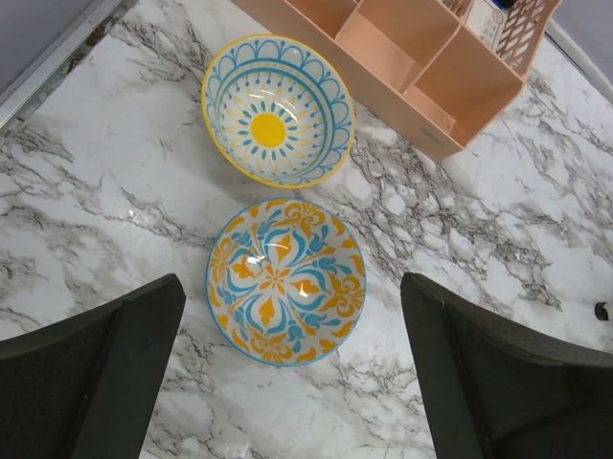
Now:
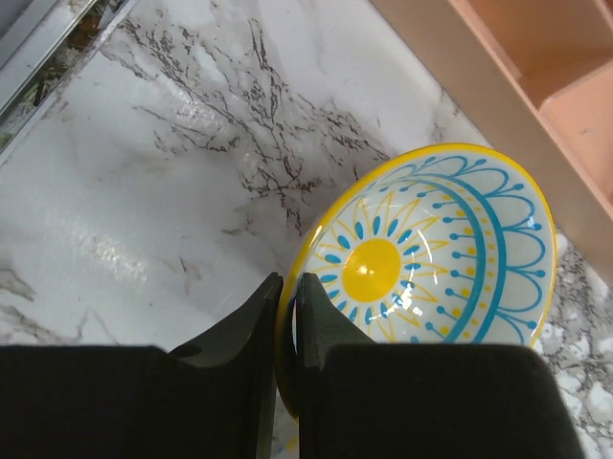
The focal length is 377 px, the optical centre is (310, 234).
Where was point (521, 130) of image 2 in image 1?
[334, 56]
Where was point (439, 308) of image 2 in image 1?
[313, 145]
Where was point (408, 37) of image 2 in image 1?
[268, 24]
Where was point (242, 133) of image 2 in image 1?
[187, 72]
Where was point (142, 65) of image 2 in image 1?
[131, 40]
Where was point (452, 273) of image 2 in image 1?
[314, 126]
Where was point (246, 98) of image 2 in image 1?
[187, 55]
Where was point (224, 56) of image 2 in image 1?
[173, 36]
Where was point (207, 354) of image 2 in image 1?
on the gripper
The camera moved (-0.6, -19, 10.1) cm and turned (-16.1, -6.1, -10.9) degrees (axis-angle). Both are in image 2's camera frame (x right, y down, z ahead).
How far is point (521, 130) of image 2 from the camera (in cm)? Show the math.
In image 1: (334, 56)
Lens distortion: small
Without the rotation = (334, 56) rotated by (16.1, 6.1, 10.9) degrees = (437, -88)
Disparity in y = -88 − 130 = -218 px
Pixels from centre = -88 − 234 = -322 px
Depth = (focal length × move down − pixels from centre × move ahead) ÷ disparity = (377 × (-19) − (-322) × 10.1) ÷ (-218) = (-7163 − (-3252.2)) ÷ (-218) = -3910.8 ÷ (-218) = 17.9 cm
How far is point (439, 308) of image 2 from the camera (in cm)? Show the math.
In image 1: (313, 145)
Lens distortion: small
Without the rotation = (313, 145) rotated by (16.1, 6.1, 10.9) degrees = (386, 27)
Disparity in y = 27 − 308 = -281 px
Pixels from centre = 27 − 234 = -207 px
Depth = (focal length × move down − pixels from centre × move ahead) ÷ disparity = (377 × (-19) − (-207) × 10.1) ÷ (-281) = (-7163 − (-2090.7)) ÷ (-281) = -5072.3 ÷ (-281) = 18.1 cm
